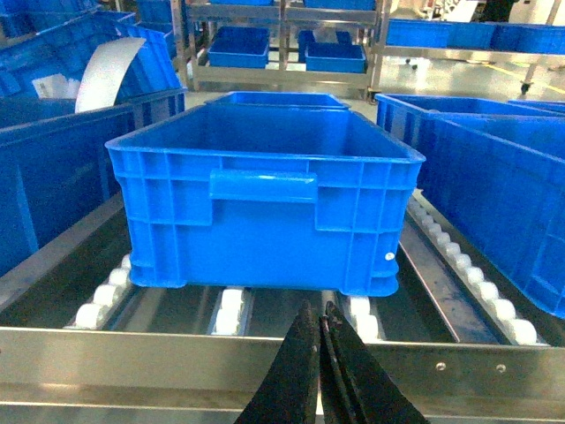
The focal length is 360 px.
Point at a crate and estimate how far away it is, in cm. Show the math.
Position in the image: (266, 203)
Endpoints: (121, 186), (408, 198)
Size in the image = √((408 − 121)² + (198 − 186)²) = 287 px
True size ≈ 29.1 cm
Distance from the camera = focal length × true size / size in the image = 360 × 29.1 / 287 = 36.5 cm
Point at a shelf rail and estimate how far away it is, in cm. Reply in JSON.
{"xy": [133, 358], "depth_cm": 32.3}
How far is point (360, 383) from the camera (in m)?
0.07
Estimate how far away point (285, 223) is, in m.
0.37
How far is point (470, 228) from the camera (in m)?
0.56
